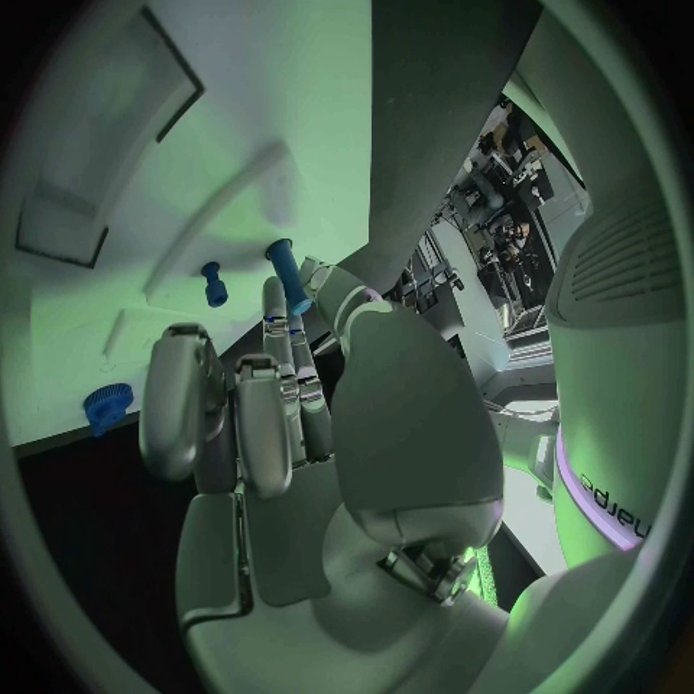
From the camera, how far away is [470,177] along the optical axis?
5.677 ft

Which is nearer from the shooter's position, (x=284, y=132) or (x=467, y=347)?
(x=284, y=132)

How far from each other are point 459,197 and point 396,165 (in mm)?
2695

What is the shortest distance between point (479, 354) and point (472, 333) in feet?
1.224

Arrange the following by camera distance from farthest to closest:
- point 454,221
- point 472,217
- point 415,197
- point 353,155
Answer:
point 454,221 > point 472,217 > point 415,197 > point 353,155

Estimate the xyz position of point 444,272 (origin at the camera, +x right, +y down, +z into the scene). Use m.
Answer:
(0.832, -0.478, 1.401)

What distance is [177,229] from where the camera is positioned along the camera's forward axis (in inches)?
2.74

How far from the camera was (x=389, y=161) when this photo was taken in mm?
122

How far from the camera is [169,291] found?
0.092 m

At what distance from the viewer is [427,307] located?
4.700 feet

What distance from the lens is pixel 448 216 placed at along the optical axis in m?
2.453

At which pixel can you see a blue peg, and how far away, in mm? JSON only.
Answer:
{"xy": [284, 269], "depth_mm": 122}

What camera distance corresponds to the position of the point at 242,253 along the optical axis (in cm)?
11.2

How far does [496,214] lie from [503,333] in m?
1.736

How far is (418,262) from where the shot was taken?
1647 mm

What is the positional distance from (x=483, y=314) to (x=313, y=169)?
3578 millimetres

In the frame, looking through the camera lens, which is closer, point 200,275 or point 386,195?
point 200,275

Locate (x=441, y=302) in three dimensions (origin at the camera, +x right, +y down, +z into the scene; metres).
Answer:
(0.783, -0.273, 1.392)
